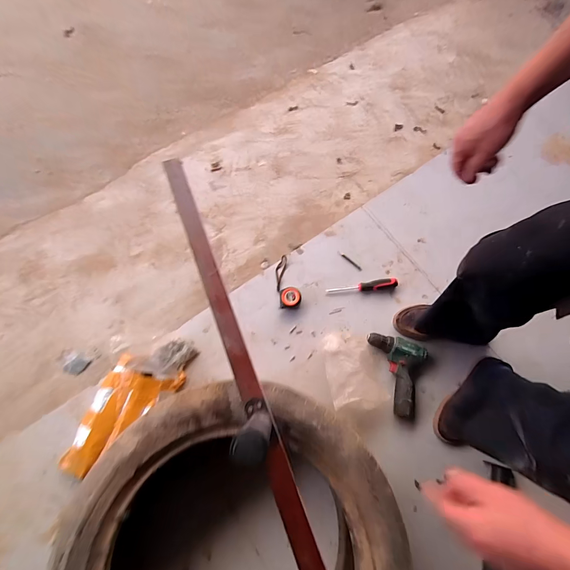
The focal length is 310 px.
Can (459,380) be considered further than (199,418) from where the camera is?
Yes

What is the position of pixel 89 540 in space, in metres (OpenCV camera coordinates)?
(-0.329, 0.432, 0.516)

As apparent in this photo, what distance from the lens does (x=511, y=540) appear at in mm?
309

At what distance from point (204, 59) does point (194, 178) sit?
0.676 m

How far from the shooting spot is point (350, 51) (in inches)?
56.55

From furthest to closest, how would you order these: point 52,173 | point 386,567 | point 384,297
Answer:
point 52,173 > point 384,297 > point 386,567

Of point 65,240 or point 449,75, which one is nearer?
point 65,240

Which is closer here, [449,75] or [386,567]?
[386,567]

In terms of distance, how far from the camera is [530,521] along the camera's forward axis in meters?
0.315

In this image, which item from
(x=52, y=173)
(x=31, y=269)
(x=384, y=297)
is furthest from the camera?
(x=52, y=173)

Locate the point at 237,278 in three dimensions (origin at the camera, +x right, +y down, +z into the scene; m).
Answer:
(-0.159, -0.022, 1.014)

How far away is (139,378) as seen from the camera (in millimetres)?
760

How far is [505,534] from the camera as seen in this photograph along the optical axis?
1.027ft

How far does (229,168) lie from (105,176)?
0.503m

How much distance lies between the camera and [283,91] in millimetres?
1363

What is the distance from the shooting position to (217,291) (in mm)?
598

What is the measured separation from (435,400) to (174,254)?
0.916m

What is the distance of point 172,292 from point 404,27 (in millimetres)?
1659

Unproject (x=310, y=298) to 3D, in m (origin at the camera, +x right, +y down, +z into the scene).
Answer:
(0.074, 0.039, 0.890)

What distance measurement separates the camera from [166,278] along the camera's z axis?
1023 millimetres

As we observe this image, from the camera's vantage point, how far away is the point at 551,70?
0.366 metres

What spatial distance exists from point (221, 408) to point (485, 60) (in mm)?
1706

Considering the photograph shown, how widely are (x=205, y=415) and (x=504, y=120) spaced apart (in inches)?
26.35
